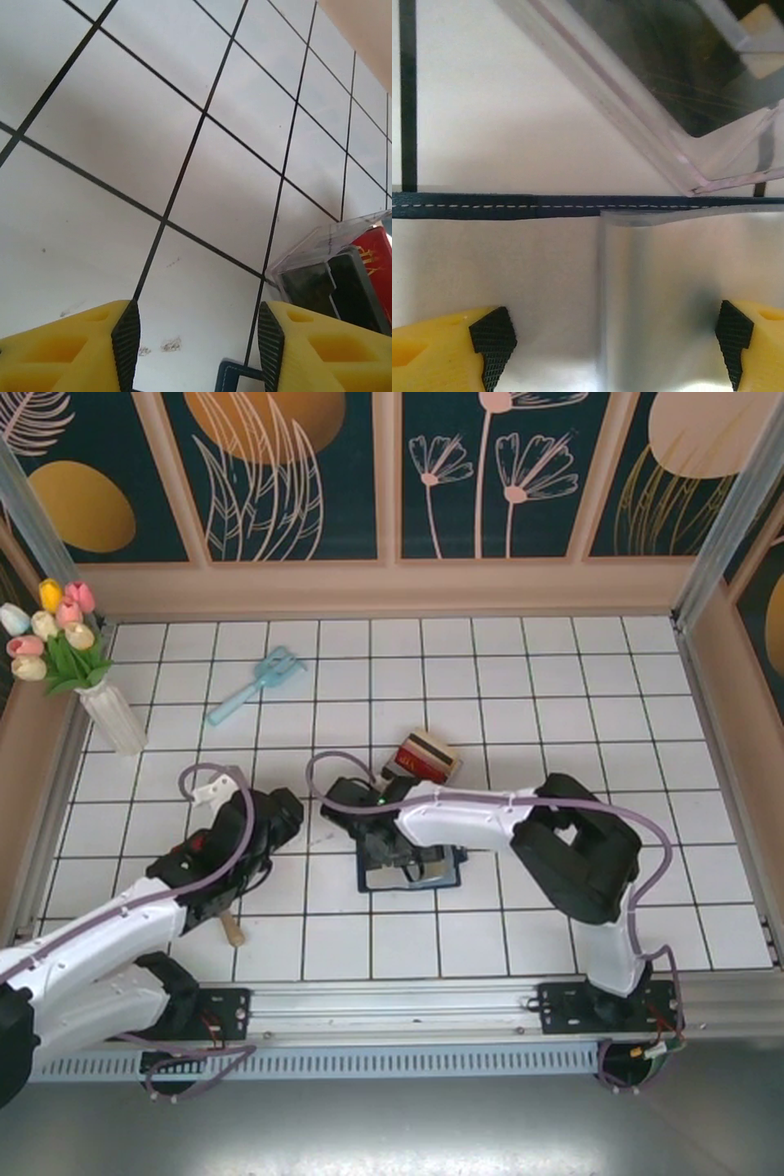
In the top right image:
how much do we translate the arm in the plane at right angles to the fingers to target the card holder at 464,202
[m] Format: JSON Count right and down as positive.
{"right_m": -0.039, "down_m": -0.033}

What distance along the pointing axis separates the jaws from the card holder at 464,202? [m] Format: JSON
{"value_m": 0.008}

